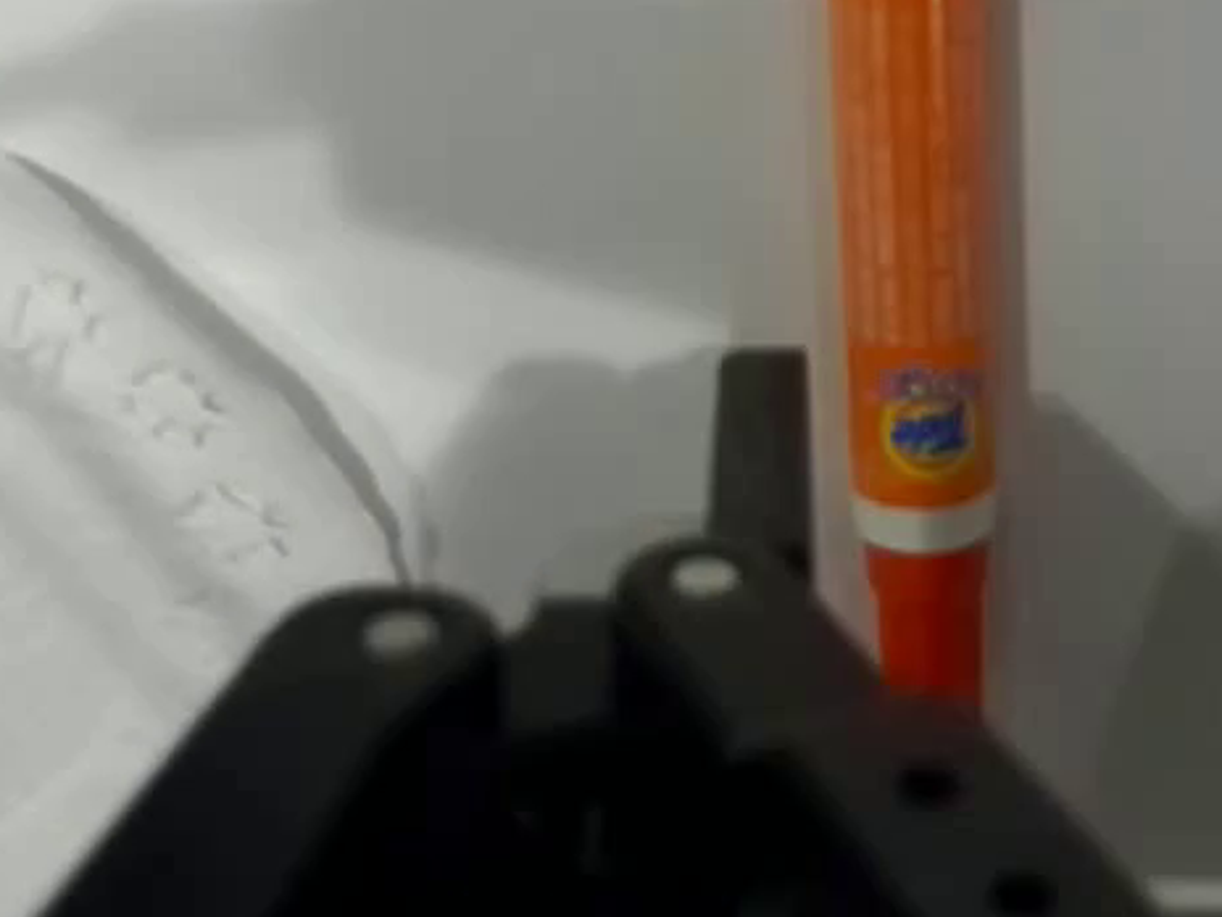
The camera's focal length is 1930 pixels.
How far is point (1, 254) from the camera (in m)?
0.23
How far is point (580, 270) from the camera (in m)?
0.23
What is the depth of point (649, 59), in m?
0.22
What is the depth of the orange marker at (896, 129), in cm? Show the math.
Real span ≈ 1.6 cm
Edge pixels: (834, 131), (984, 127)
Span in pixels = √((984 - 834)² + (131 - 127)²) = 150 px
Depth = focal length × real span / span in pixels = 1930 × 1.6 / 150 = 20.6 cm
